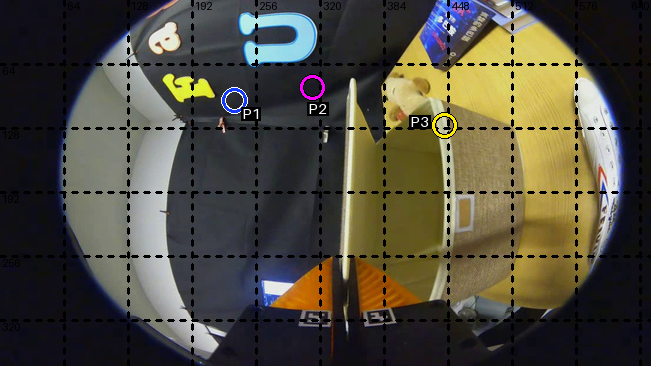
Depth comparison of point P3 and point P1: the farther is point P1.
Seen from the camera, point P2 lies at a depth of 33.4 inches.
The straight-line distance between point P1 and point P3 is 44.5 inches.
